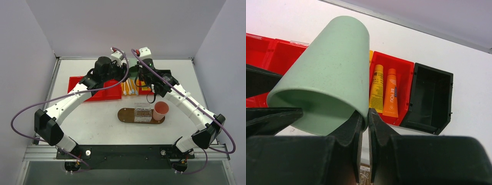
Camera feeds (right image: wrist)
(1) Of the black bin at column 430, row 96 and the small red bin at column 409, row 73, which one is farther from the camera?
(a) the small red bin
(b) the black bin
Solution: b
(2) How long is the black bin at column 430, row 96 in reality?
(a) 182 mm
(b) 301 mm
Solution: a
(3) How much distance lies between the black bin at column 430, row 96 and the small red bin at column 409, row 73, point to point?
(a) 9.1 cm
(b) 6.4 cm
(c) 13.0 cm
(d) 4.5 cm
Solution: c
